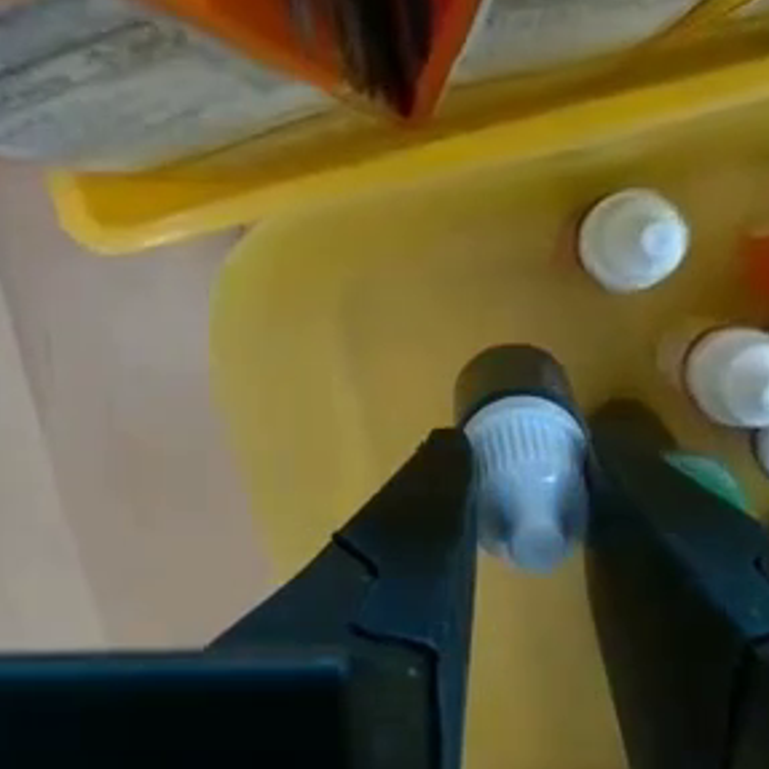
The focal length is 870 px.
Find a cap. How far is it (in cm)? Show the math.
Pixel: (636, 226)
Edge pixels: (596, 204), (666, 275)
Span in pixels = sqrt((666 - 596)**2 + (275 - 204)**2) = 100 px
True span ~ 1.7 cm
Distance from the camera = focal length * true span / span in pixels = 870 * 1.7 / 100 = 14.8 cm
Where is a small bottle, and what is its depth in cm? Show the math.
Pixel: (724, 363)
Edge pixels: (698, 405), (768, 335)
Span in pixels = sqrt((768 - 698)**2 + (405 - 335)**2) = 99 px
True span ~ 1.7 cm
Distance from the camera = focal length * true span / span in pixels = 870 * 1.7 / 99 = 14.9 cm
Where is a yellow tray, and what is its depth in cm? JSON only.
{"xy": [129, 213], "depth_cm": 13.4}
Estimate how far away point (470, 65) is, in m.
0.119
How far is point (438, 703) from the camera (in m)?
0.061
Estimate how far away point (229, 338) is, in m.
0.128
